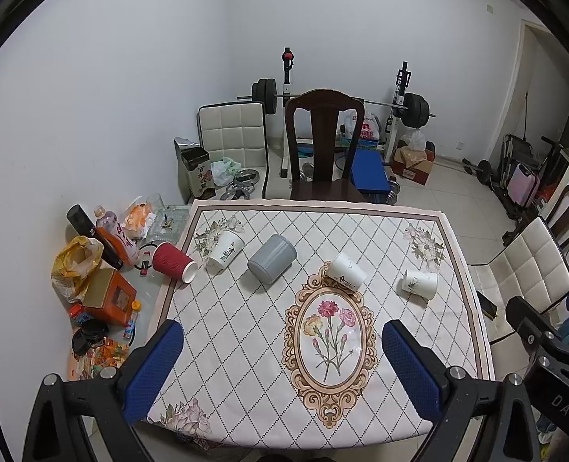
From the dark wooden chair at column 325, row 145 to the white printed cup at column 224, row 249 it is 93.3 centimeters.
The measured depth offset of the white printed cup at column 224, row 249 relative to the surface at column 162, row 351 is 52.0 centimeters.
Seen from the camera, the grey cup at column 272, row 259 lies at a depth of 56.6 centimeters.
